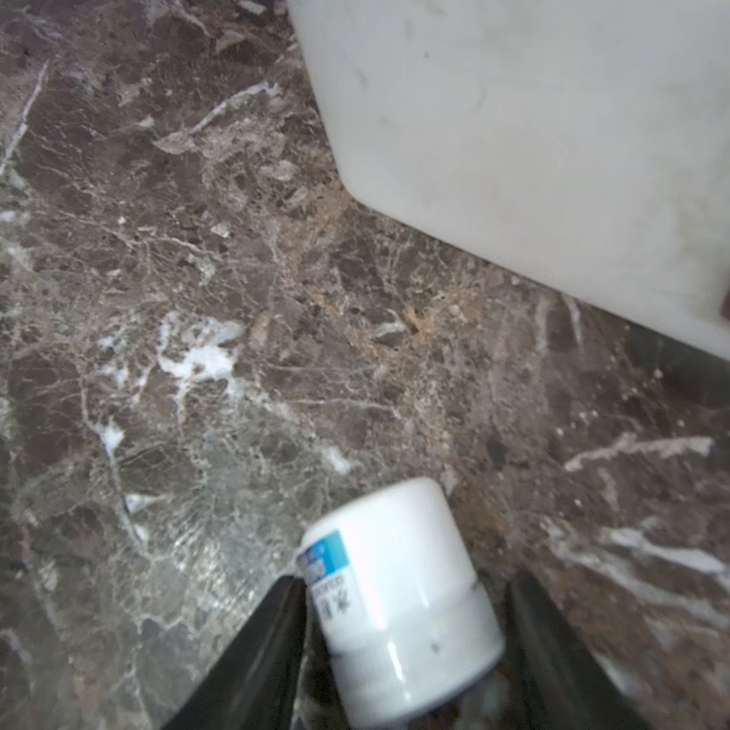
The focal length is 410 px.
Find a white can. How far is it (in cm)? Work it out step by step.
Location: (404, 612)
Endpoints: (323, 632), (475, 573)
Span in pixels = sqrt((475 - 323)^2 + (632 - 573)^2) = 163 px
Physical span: about 3.2 cm
Depth = focal length * physical span / span in pixels = 410 * 3.2 / 163 = 8.0 cm
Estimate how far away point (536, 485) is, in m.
0.107
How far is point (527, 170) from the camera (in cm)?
9.7
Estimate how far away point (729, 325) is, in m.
0.102
